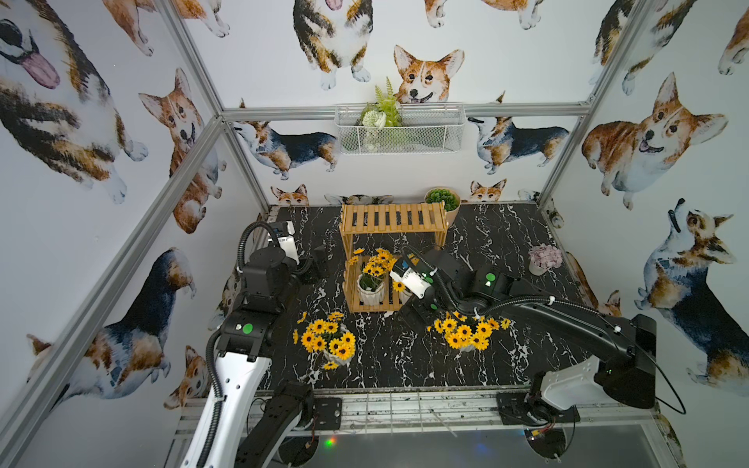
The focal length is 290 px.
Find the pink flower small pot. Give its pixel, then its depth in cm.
(544, 257), 95.1 cm
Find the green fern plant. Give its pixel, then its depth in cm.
(385, 111), 83.5 cm
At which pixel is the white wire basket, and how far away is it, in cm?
(441, 127), 85.8 cm
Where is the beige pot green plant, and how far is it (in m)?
(451, 199), 1.113 m
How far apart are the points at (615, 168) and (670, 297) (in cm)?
39.3
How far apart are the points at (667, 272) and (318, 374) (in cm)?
94.6
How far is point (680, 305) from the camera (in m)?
0.699
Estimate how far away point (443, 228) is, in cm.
79.9
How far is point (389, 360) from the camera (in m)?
0.846
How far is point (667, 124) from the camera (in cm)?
71.8
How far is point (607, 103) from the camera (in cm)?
91.2
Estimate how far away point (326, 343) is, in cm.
74.7
